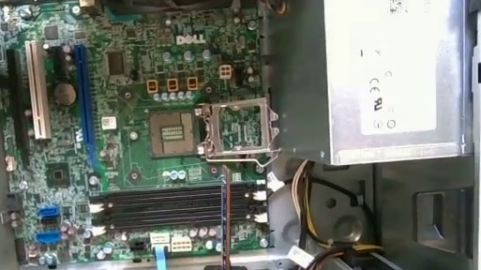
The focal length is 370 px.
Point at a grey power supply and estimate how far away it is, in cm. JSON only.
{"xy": [377, 51], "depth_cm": 20.3}
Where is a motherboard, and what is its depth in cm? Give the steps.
Location: (124, 149)
Edge pixels: (4, 138), (274, 119)
Span in pixels = √((274 − 4)² + (138 − 119)²) = 271 px
Physical span ≈ 24.9 cm
Depth = focal length × physical span ÷ span in pixels = 370 × 24.9 ÷ 271 = 34.0 cm
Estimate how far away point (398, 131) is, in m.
0.208
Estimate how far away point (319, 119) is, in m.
0.223
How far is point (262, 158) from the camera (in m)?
0.346
